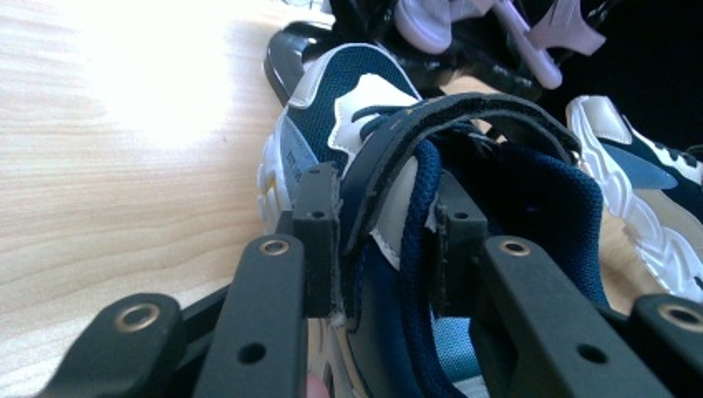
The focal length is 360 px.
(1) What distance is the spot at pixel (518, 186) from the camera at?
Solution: 105 millimetres.
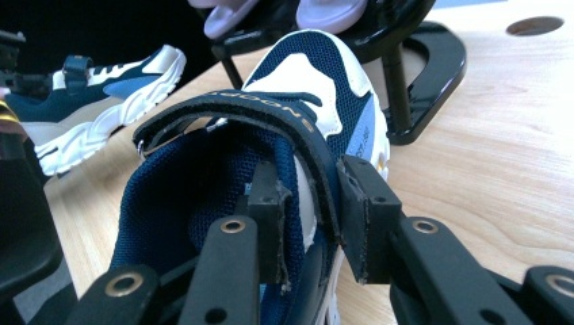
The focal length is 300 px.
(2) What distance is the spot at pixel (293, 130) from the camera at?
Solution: 91 millimetres.
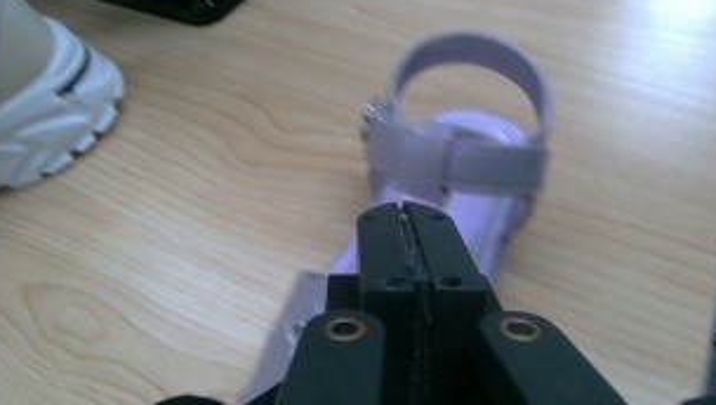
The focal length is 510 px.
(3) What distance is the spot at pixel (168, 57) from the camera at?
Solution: 302 millimetres.
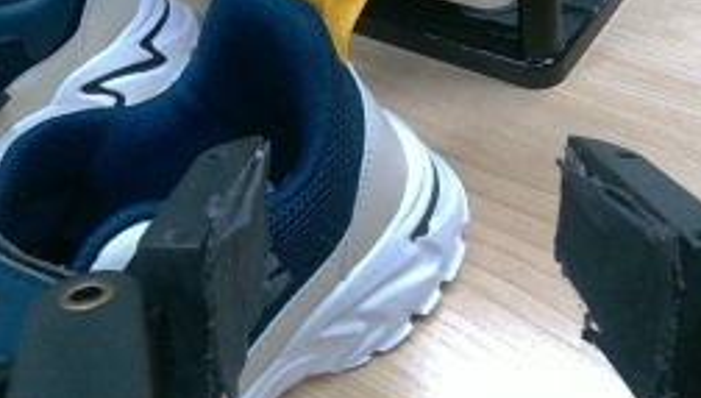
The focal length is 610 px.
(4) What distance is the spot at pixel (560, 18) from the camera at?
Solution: 238 millimetres.
